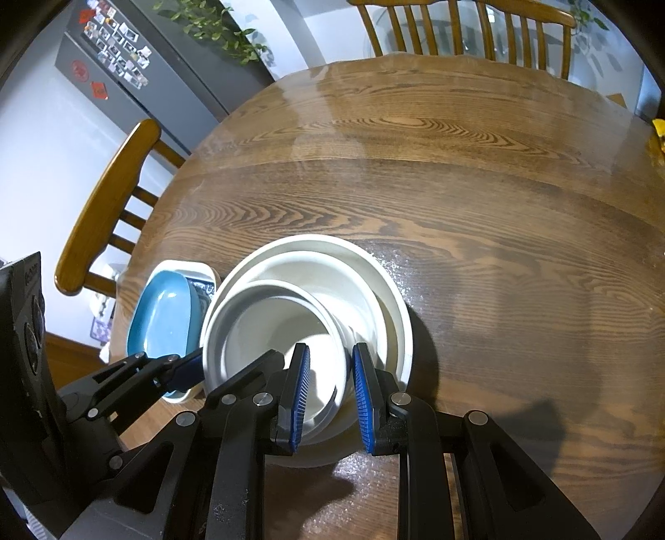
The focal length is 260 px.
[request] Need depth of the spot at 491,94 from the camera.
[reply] 21.8 centimetres.
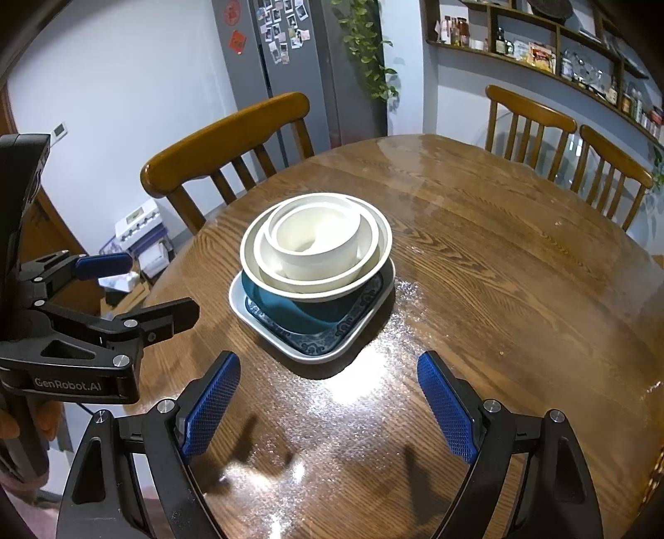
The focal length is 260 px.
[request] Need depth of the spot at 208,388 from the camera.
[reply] 8.2 centimetres.
